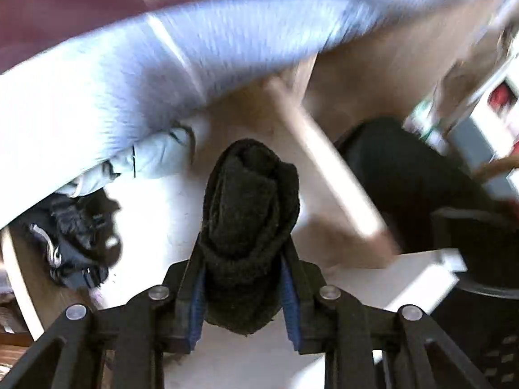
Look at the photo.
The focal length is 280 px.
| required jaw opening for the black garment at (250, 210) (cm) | 3.3 |
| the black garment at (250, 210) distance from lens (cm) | 10.3 |
